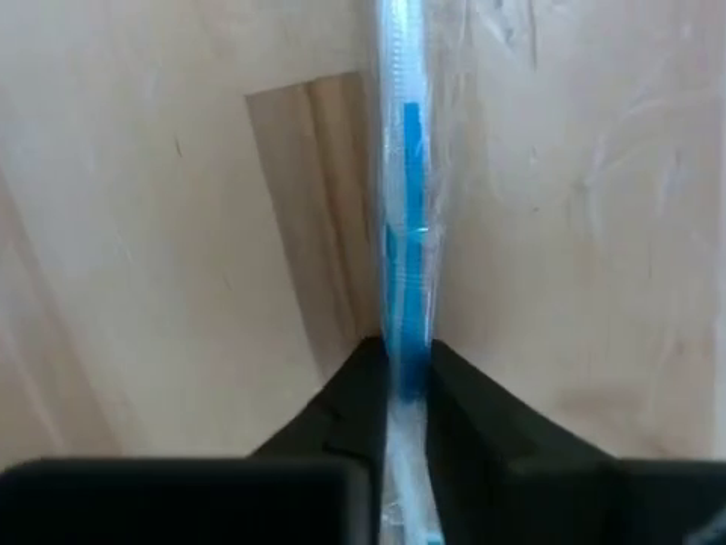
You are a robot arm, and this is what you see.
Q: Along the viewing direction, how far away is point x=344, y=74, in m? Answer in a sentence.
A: Point x=344, y=74 lies at roughly 0.090 meters from the camera.
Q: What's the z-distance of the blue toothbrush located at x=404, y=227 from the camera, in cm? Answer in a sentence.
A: The blue toothbrush located at x=404, y=227 sits 9.4 centimeters from the camera.
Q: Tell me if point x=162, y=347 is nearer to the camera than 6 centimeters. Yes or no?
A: No
